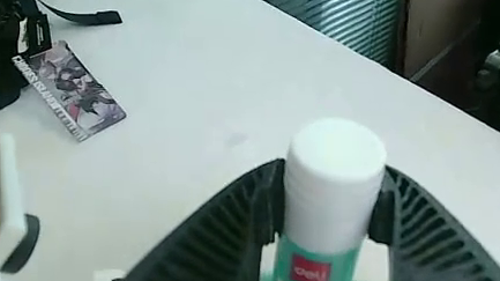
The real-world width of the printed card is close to 4.3 cm.
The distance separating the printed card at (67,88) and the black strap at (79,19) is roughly 14.3 cm.
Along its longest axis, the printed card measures 7.7 cm.
